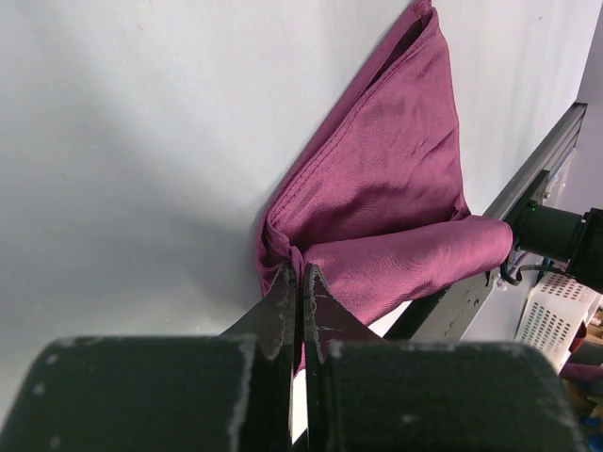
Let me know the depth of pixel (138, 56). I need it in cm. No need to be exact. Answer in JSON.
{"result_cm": 10}

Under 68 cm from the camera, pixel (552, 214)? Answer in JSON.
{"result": true}

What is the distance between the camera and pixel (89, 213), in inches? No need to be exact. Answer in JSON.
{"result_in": 4}

